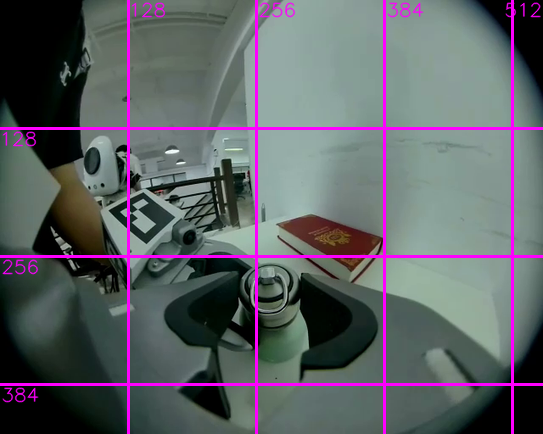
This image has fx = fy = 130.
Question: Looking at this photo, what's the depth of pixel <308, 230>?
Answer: It's roughly 37.7 centimetres from the lens.

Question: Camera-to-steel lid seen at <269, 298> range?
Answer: Roughly 8.2 centimetres from the viewpoint.

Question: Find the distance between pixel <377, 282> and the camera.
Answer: I'd estimate 21.0 centimetres.

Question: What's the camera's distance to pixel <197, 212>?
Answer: 205.5 centimetres, roughly.

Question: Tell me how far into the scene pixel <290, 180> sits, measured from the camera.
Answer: Around 59.2 centimetres.

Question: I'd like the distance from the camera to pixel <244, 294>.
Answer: Somewhere near 8.6 centimetres.

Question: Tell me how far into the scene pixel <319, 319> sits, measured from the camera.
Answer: 6.7 centimetres.

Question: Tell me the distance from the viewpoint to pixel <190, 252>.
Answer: Maybe 12.8 centimetres.

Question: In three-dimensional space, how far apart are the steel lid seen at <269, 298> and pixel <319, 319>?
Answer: Looks like 3.7 centimetres.

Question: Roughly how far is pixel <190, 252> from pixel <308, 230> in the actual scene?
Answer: About 32.2 centimetres, straight-line.

